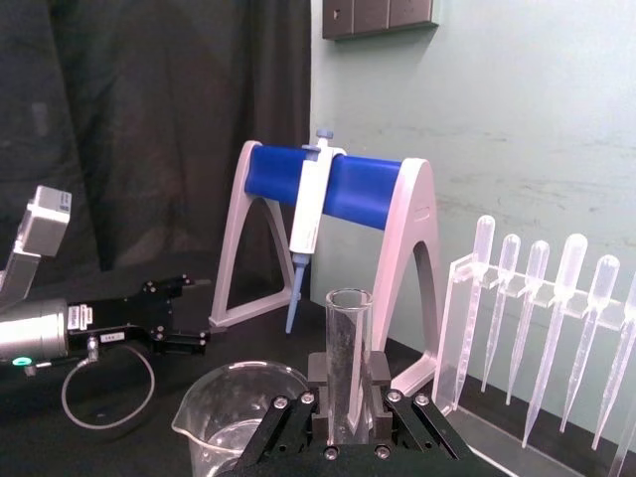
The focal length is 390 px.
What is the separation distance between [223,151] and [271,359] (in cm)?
51.0

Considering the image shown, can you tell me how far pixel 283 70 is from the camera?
0.855 metres

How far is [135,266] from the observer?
80.4cm

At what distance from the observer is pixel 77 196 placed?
2.308 feet

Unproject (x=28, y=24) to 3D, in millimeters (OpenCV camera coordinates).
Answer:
(-436, -325, 586)

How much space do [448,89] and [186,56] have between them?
1.667ft

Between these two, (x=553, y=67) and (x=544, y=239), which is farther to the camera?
(x=544, y=239)

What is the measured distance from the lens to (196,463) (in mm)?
256

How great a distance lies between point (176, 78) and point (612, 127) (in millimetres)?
751

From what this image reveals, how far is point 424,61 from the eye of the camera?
0.732 m

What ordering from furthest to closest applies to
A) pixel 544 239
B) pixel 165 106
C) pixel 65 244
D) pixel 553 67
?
pixel 165 106
pixel 65 244
pixel 544 239
pixel 553 67

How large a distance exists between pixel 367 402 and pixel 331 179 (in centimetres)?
32.1

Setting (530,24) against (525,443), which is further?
(530,24)

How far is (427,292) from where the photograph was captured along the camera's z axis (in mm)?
445

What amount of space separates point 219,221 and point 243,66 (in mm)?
345

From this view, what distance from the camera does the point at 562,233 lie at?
2.112 ft

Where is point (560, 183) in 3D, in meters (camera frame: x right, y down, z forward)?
(0.393, -0.091, 0.627)

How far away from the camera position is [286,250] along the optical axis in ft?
2.124

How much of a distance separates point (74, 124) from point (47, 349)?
46.7cm

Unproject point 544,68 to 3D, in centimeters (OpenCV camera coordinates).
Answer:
(35.4, -26.8, 60.5)

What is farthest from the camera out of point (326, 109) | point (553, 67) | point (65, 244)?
point (326, 109)

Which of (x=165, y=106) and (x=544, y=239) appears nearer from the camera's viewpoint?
(x=544, y=239)

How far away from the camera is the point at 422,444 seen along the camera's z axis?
0.121 m
